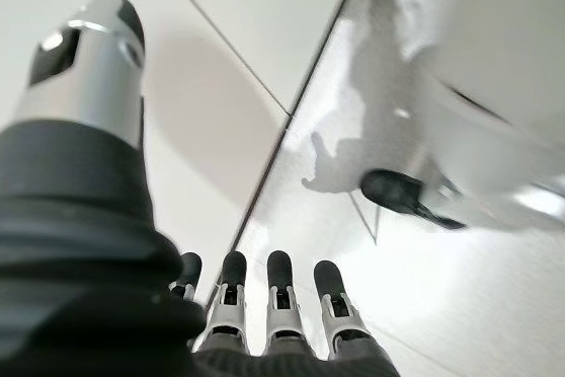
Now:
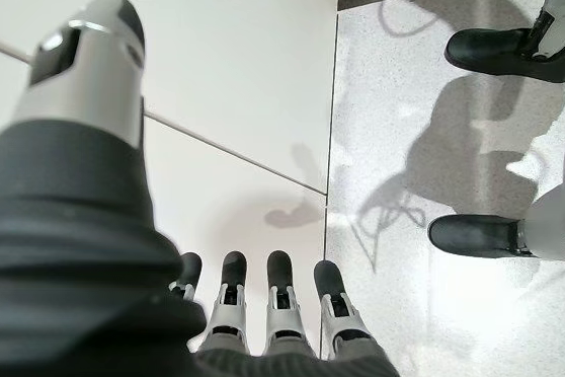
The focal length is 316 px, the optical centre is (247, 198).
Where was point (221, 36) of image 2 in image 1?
out of view
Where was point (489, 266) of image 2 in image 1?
[394, 219]
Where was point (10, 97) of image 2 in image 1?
out of view
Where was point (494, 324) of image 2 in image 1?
[377, 263]
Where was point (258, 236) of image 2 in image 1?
[200, 105]
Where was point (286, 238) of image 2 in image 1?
[230, 126]
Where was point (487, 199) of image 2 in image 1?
[419, 164]
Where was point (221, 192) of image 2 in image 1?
[171, 36]
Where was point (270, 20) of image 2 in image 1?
out of view
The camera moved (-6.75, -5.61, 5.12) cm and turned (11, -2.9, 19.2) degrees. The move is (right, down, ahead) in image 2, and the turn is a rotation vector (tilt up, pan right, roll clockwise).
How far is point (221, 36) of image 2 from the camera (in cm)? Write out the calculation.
Same point in image 1: out of view, so can't triangulate
Depth by eye: about 26.3 cm
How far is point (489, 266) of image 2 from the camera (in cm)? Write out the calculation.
Same point in image 1: (394, 219)
Lens distortion: too large to triangulate
Depth by eye: about 52.1 cm
